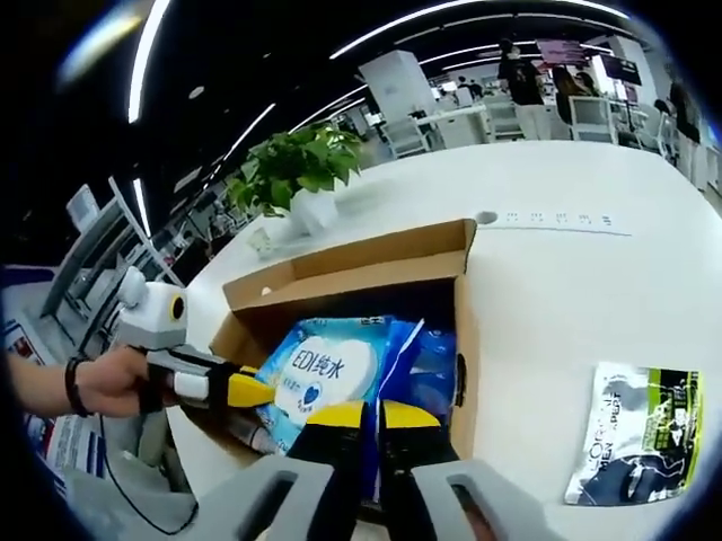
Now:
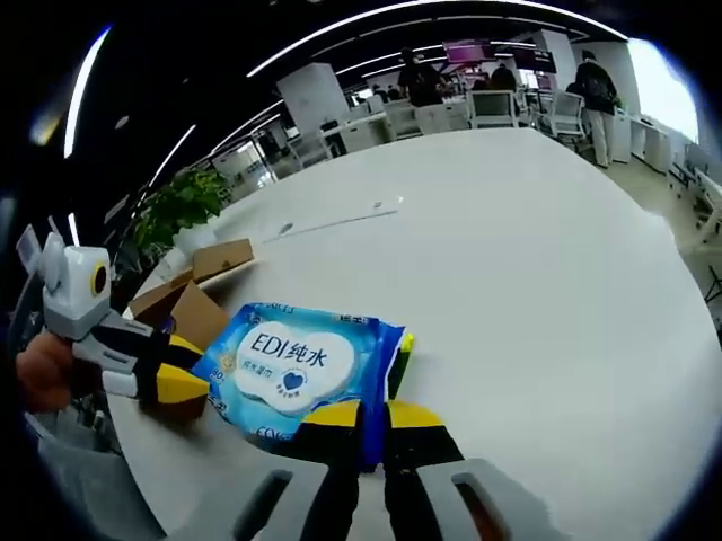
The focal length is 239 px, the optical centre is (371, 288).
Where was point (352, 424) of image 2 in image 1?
on the gripper
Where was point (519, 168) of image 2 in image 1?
out of view
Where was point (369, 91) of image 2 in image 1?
[453, 84]
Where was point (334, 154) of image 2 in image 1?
[430, 145]
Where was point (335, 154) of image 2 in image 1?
[432, 146]
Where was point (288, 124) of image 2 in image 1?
[373, 110]
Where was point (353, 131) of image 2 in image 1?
[450, 122]
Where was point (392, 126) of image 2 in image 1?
[490, 122]
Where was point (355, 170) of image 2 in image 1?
[525, 163]
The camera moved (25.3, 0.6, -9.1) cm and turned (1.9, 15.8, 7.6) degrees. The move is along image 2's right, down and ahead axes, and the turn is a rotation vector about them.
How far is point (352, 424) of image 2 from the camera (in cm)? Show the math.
Same point in image 1: it moves with the camera, so can't triangulate
Estimated depth ≈ 8.2 cm
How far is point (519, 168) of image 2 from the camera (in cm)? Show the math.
Same point in image 1: out of view, so can't triangulate
Estimated depth ≈ 35.8 cm
